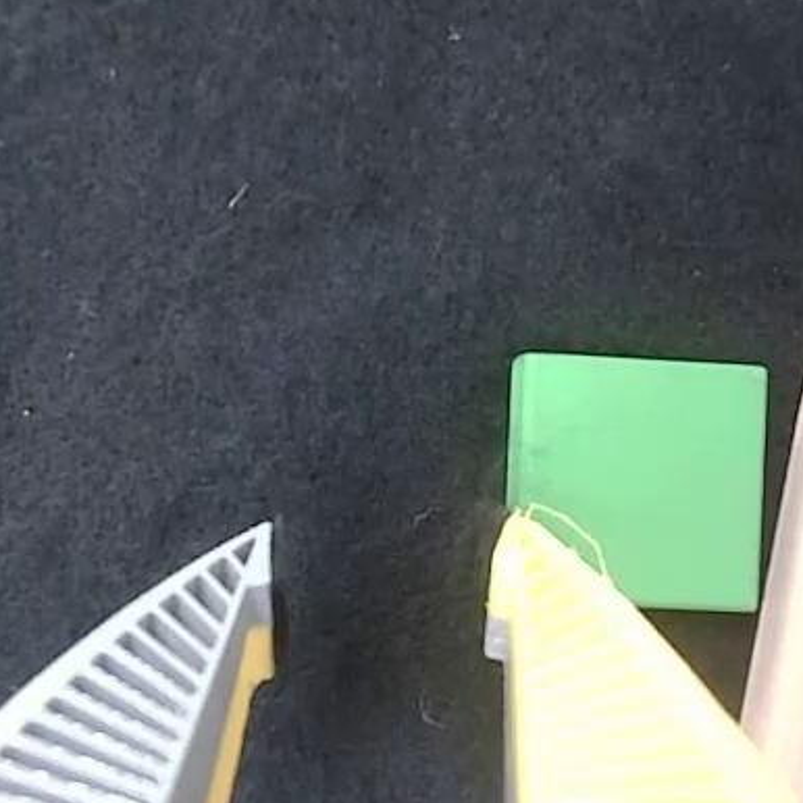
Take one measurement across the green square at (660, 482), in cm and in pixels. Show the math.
Actual size ~ 3.5 cm
Opposite edges: (507, 477), (765, 487)
Apparent size = sqrt((765 - 507)**2 + (487 - 477)**2) = 258 px
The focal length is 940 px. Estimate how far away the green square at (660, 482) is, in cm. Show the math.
Depth = focal length * actual size / apparent size = 940 * 3.5 / 258 = 12.8 cm
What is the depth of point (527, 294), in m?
0.14
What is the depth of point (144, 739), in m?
0.09
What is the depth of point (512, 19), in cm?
14.0
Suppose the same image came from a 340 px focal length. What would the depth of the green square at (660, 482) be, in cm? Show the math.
Depth = focal length * actual size / apparent size = 340 * 3.5 / 258 = 4.6 cm
